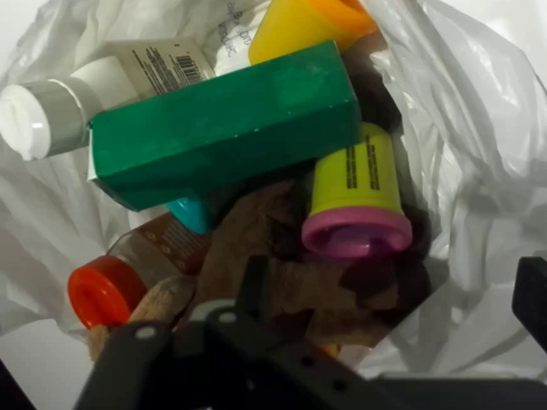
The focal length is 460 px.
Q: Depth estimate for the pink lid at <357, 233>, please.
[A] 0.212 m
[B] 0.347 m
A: [A]
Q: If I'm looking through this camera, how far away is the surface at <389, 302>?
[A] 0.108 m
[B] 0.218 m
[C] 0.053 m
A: [B]
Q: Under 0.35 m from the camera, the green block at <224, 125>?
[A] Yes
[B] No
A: [A]
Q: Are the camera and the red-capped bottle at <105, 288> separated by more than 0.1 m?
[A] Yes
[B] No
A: [A]
